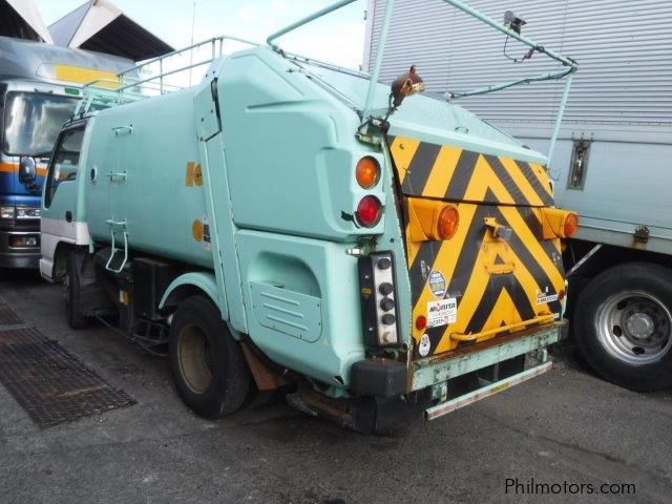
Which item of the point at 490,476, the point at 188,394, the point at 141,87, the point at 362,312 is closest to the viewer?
the point at 362,312

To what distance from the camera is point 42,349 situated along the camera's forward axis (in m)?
5.18

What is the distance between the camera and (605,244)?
15.6ft

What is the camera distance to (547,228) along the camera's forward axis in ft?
12.0

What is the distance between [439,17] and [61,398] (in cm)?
519

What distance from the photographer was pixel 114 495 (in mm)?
2906

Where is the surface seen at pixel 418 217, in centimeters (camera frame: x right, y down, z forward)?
(40, -17, 271)

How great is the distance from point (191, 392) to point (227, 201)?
4.85 feet

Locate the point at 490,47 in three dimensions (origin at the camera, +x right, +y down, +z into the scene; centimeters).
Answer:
(158, -208, 571)

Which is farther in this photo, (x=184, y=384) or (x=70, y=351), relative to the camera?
(x=70, y=351)

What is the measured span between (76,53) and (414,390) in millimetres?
8315

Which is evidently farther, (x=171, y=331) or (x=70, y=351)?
(x=70, y=351)

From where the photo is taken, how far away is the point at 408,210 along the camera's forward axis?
2701 millimetres

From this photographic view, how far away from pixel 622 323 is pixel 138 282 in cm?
408

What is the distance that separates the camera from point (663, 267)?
14.9 feet

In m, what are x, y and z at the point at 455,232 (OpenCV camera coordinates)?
(0.62, -0.10, 2.92)

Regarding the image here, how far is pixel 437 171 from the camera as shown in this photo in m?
2.95

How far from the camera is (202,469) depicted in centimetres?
317

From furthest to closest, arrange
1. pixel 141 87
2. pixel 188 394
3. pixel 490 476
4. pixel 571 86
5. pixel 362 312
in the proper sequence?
pixel 141 87 > pixel 571 86 > pixel 188 394 > pixel 490 476 > pixel 362 312

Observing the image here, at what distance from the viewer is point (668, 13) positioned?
15.0ft

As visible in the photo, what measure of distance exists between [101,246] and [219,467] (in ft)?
9.46

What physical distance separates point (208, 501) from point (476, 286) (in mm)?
1816

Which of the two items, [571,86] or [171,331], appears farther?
[571,86]
